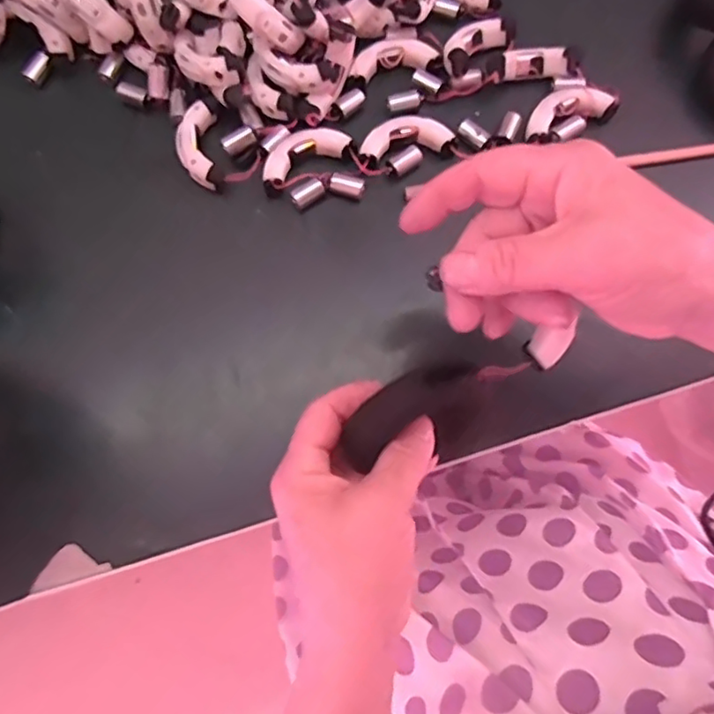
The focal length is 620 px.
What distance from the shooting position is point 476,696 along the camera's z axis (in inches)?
13.62

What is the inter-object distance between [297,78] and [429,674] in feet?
1.19

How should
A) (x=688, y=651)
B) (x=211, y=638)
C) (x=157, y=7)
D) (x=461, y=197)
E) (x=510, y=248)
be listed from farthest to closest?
1. (x=211, y=638)
2. (x=157, y=7)
3. (x=688, y=651)
4. (x=461, y=197)
5. (x=510, y=248)

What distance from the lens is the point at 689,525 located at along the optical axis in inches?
18.16

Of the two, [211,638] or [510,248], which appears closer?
[510,248]

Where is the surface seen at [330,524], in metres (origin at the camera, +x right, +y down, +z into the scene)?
(-0.011, 0.067, 0.250)

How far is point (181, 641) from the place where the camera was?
1169 millimetres

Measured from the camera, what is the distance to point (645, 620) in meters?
0.34

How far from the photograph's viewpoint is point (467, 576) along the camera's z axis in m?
0.41

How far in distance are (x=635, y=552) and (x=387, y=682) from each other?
0.21 m

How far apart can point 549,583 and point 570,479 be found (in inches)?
4.98

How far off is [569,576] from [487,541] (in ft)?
0.20

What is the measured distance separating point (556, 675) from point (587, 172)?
10.08 inches

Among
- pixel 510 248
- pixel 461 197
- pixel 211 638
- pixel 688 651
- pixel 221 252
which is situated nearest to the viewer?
pixel 510 248

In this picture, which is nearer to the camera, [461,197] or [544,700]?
[461,197]

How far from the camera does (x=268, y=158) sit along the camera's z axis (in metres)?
0.36

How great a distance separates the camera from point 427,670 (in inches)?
15.07

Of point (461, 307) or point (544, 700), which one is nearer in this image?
point (461, 307)

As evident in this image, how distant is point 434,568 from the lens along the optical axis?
43.9cm

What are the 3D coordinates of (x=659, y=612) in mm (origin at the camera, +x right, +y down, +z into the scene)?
(161, 135, 337)

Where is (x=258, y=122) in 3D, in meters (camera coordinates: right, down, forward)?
(-0.060, -0.142, 0.372)

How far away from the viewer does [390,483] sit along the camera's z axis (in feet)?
0.85

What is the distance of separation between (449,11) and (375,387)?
26.5 centimetres
